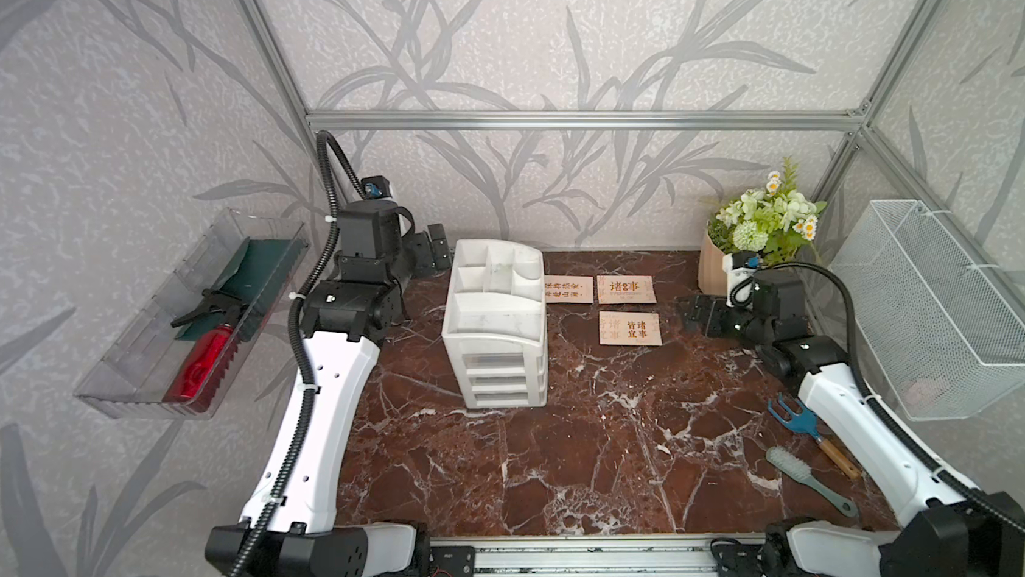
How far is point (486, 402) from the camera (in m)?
0.933
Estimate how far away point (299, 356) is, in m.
0.441
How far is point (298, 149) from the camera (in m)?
0.971
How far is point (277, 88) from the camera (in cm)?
88.5
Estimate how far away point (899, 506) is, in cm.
44.2
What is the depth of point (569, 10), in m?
0.823
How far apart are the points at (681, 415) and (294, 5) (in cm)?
107.3
